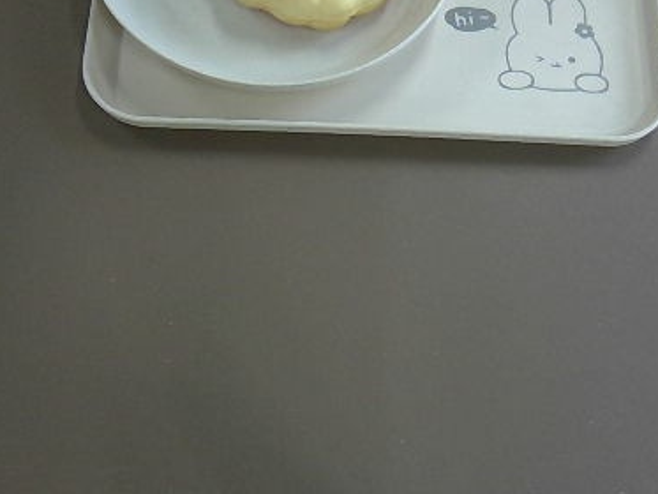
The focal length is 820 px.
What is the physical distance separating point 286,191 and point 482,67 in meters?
0.126

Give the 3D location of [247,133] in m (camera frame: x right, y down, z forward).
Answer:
(-0.041, -0.058, 0.428)

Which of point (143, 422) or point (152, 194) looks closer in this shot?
point (143, 422)

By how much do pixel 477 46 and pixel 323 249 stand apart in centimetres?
14.3

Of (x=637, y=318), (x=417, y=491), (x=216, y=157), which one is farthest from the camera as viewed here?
(x=216, y=157)

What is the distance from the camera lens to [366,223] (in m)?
0.410

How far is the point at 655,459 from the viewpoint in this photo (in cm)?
36.8

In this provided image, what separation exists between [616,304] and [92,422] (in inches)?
10.00

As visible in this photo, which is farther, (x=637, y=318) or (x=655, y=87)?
(x=655, y=87)

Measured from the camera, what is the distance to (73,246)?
40.4 cm

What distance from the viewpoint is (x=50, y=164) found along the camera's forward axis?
42.0 centimetres

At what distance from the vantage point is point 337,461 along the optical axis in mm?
366

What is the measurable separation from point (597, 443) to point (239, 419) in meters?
0.165

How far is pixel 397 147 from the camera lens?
1.398 feet

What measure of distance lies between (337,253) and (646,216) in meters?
0.158

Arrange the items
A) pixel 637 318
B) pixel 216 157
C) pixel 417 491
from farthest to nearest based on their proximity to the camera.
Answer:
pixel 216 157
pixel 637 318
pixel 417 491

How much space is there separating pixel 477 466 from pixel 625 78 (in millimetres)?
224

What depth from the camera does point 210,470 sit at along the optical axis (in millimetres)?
364

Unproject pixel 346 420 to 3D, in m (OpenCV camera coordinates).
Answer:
(0.008, 0.080, 0.373)

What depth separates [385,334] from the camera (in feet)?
1.274

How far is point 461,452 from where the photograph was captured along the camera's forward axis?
0.368 metres

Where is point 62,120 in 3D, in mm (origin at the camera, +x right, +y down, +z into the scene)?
(-136, -64, 429)

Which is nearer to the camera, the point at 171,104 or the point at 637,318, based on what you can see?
the point at 637,318
